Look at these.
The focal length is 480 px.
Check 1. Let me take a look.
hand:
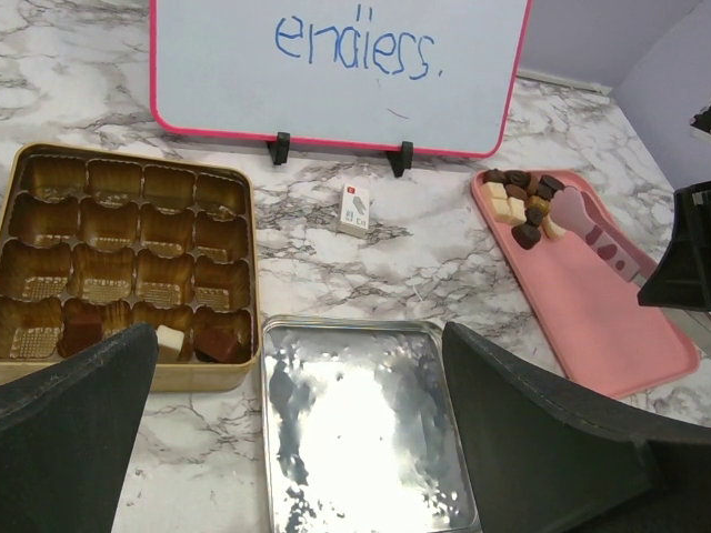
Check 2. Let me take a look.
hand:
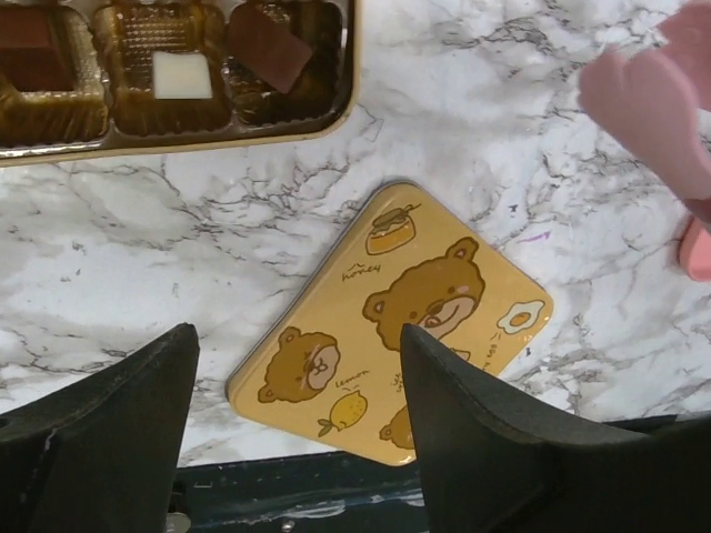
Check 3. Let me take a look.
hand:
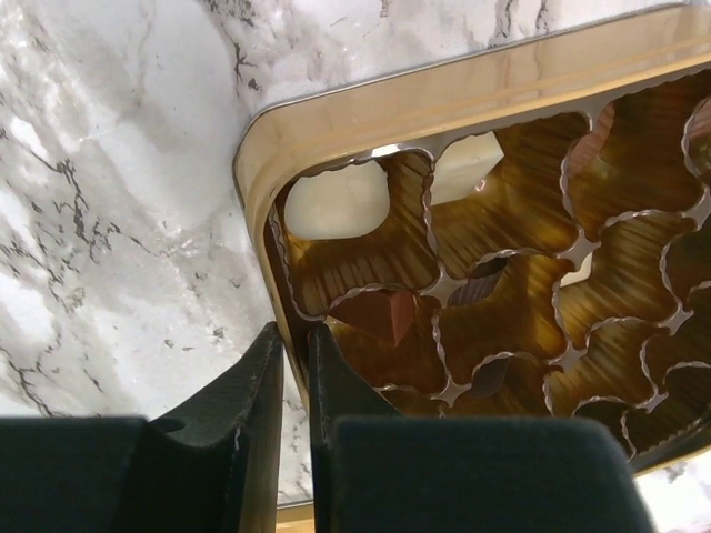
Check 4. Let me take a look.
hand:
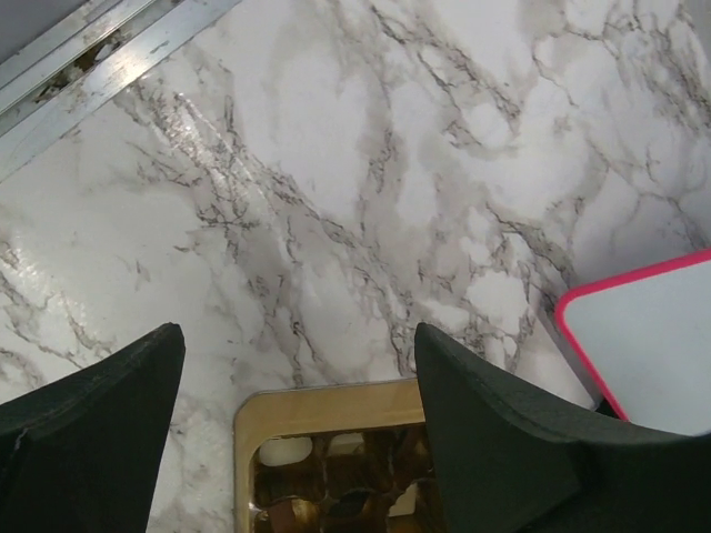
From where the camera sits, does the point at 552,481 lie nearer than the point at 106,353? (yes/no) Yes.
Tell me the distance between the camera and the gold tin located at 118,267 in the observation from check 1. 14 inches.
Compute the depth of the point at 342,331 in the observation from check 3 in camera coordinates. 7 inches.
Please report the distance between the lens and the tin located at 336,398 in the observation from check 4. 12 inches.
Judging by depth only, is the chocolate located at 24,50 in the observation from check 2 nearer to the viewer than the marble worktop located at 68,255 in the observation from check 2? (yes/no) Yes.
